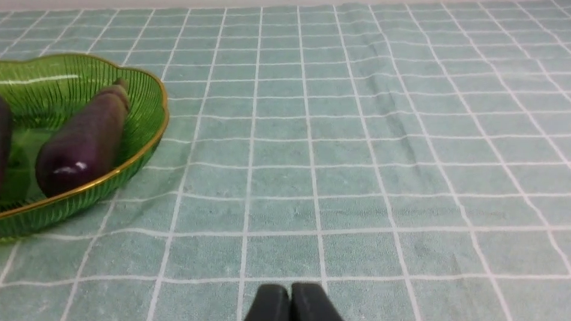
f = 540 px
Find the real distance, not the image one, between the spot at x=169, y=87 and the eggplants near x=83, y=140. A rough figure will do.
19 cm

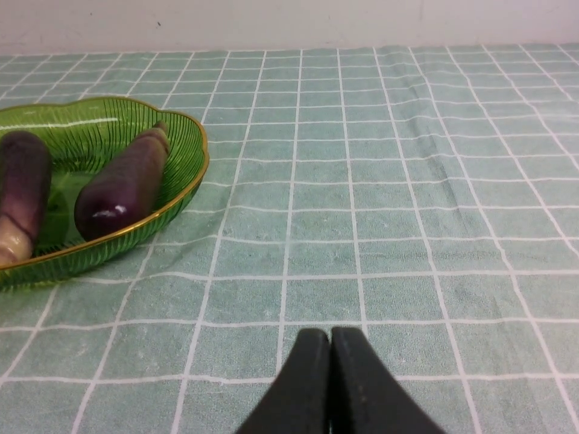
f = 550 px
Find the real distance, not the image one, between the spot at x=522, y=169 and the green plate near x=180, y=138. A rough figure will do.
29 cm

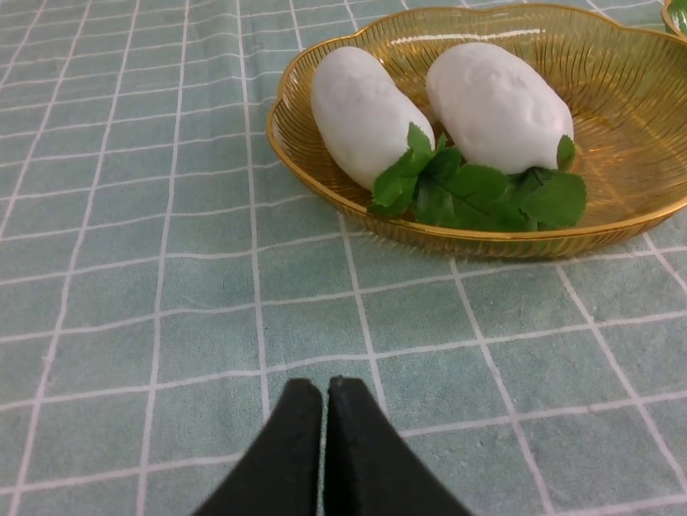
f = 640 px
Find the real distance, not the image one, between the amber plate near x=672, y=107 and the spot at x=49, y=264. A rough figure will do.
36 cm

